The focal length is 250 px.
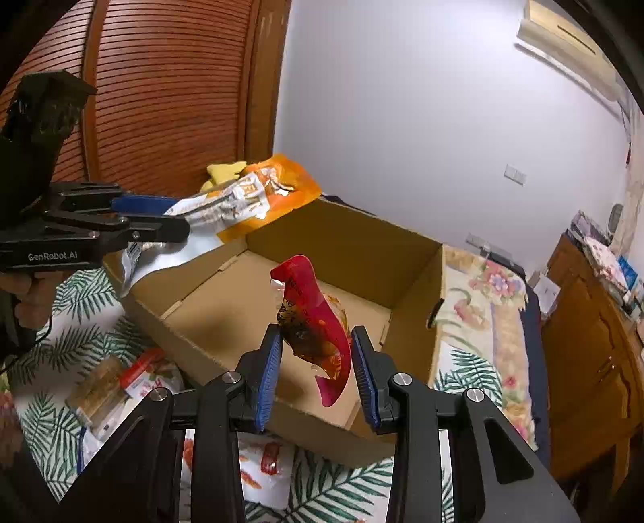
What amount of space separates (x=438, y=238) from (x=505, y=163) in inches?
32.01

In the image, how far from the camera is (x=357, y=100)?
59.82 inches

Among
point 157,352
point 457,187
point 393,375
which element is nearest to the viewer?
point 393,375

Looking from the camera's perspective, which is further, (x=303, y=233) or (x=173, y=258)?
(x=303, y=233)

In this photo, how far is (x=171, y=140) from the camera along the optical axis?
705mm

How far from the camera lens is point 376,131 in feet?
5.22

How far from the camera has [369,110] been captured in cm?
152.2

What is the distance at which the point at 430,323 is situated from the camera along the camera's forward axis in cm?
18.6

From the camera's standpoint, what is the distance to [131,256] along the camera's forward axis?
14.5 centimetres

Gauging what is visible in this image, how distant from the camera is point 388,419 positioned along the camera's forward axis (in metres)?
0.06

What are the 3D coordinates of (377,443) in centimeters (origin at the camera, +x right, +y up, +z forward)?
(3.2, -9.0, 10.0)

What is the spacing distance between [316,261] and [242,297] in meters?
0.12

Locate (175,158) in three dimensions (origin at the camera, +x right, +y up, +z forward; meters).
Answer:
(-0.524, 0.404, 0.756)

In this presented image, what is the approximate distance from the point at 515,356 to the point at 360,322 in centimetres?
70.2

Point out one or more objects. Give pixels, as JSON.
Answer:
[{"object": "palm-leaf cover", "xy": [68, 310]}, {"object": "red see-through snack packet", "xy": [318, 322]}]

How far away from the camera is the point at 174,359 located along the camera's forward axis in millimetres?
192

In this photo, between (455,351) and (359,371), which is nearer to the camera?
(359,371)

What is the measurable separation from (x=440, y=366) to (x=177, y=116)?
40.28 inches
